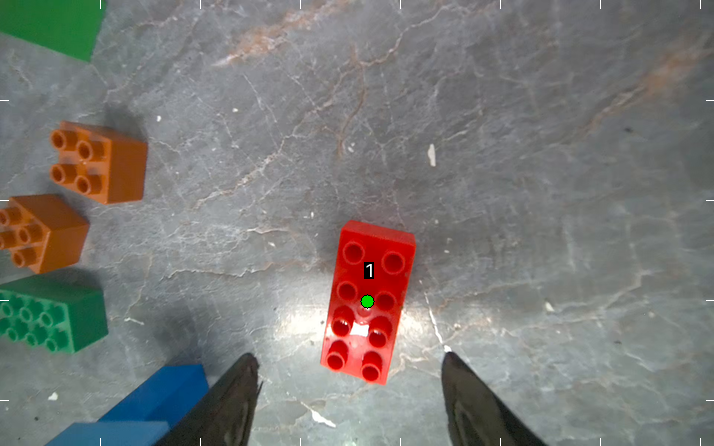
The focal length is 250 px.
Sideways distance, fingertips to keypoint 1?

0.6 centimeters to the right to line up with keypoint 1.

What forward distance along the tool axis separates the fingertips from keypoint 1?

1.5 centimeters forward.

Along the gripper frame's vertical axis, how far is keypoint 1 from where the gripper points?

Target offset 1.6 centimeters up.

